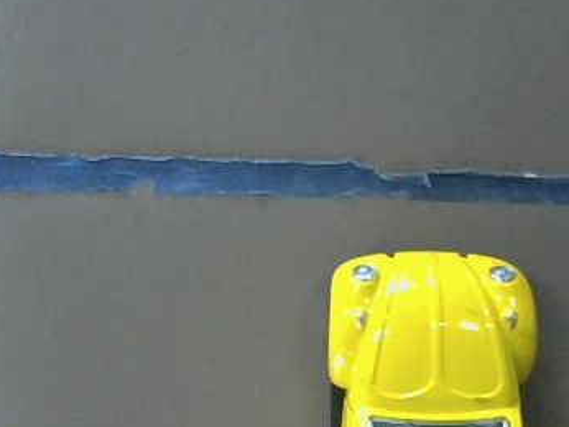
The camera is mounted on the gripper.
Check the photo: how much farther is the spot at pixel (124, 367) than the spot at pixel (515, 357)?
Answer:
2.7 cm
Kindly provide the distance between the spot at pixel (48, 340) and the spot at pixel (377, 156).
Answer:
9.6 cm
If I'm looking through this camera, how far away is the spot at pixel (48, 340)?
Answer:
19.7 cm
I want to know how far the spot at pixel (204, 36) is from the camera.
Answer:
19.5 cm
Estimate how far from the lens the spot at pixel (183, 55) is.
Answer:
19.6 cm
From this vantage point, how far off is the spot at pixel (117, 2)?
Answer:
19.7 cm
